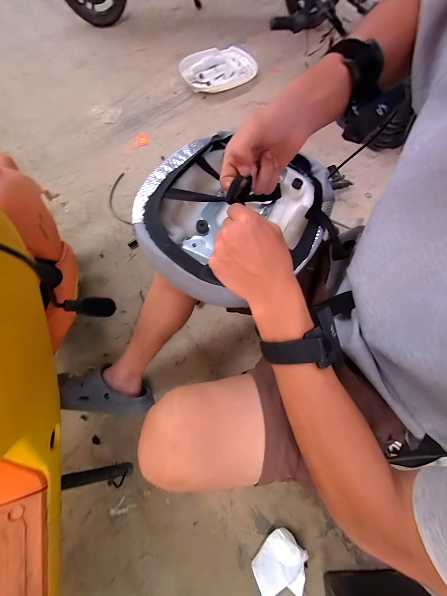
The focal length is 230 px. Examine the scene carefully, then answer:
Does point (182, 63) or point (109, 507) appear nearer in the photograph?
point (109, 507)

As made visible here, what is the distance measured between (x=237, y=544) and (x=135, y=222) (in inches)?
28.68

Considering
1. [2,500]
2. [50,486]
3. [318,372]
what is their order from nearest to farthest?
[318,372]
[2,500]
[50,486]

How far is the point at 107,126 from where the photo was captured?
0.99 meters

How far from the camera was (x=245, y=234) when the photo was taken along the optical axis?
0.722 feet

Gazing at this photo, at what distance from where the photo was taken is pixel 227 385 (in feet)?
0.93

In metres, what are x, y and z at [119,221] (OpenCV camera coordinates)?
(-0.383, -0.275, 0.821)

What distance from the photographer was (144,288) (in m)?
0.74

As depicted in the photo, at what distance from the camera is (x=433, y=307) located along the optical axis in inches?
8.86

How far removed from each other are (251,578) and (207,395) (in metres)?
0.57

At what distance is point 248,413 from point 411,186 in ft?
0.94

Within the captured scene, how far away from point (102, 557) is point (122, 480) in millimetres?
155

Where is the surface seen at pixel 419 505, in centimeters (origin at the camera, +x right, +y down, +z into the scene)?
(14.1, 15.0, 17.0)

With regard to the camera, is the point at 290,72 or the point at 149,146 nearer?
the point at 149,146

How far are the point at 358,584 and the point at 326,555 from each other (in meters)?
0.07

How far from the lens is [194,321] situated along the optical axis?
2.297ft

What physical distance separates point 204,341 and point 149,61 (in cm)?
149.2

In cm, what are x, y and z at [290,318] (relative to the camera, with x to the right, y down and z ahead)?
(6.3, 2.0, 22.2)

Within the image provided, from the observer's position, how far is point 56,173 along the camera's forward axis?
0.89 m

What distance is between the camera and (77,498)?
55.6cm

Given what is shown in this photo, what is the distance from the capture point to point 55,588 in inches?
14.17

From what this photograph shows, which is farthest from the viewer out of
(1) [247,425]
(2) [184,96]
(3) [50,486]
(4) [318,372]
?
(2) [184,96]

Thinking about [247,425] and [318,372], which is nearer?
[318,372]
